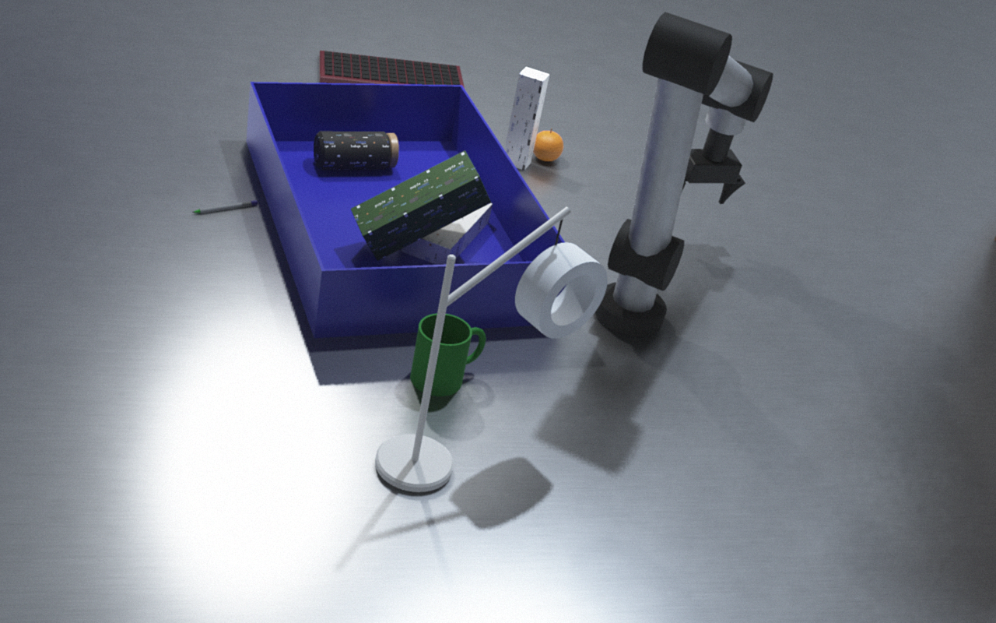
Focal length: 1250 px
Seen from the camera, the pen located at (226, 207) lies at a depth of 2.09 meters.
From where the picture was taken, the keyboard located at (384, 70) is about 2.61 meters away.
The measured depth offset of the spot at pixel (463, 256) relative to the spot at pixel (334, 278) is 0.30 meters.
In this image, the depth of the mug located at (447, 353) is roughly 1.75 meters.
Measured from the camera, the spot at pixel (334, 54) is 2.64 meters away.
